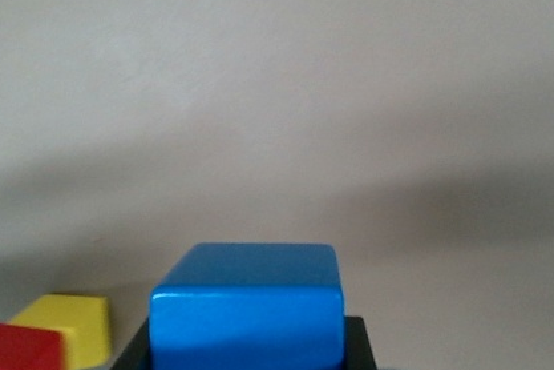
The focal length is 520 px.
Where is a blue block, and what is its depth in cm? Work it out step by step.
Pixel: (245, 316)
Endpoints: (153, 358), (342, 358)
Size in the image = 342 − 153 = 189 px
Physical size ≈ 4.8 cm
Depth = focal length × physical size / size in the image = 520 × 4.8 / 189 = 13.2 cm
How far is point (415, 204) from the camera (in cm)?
34.6
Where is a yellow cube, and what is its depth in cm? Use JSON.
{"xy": [77, 316], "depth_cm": 35.1}
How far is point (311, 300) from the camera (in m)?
0.127
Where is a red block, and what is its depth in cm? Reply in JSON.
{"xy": [15, 358], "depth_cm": 29.6}
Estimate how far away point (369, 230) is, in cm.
35.3
